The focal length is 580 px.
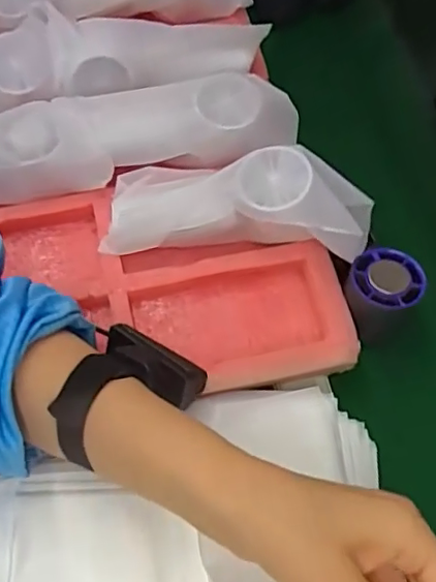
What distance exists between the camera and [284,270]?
465mm

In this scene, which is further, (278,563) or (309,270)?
(309,270)

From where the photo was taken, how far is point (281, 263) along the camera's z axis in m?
0.46

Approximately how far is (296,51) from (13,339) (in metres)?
0.97

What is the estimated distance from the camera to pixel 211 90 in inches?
18.71

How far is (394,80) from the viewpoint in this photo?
43.74 inches

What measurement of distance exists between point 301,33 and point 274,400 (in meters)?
0.86

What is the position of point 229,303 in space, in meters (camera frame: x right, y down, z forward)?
(0.008, 0.010, 0.460)

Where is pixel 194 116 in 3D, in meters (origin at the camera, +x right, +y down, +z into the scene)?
(-0.019, -0.137, 0.459)

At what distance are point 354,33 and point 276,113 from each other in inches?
28.31

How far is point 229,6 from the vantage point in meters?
0.55

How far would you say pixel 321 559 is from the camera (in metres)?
0.26

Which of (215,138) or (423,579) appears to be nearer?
(423,579)

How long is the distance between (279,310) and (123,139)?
0.604ft

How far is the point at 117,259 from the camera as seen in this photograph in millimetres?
448

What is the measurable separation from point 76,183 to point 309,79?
85.3 cm

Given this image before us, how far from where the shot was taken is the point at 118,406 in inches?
12.41

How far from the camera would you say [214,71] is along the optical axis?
489mm

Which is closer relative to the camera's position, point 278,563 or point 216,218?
point 278,563

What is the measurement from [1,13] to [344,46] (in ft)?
2.49

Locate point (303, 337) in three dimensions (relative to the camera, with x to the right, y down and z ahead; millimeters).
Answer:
(62, 35, 444)
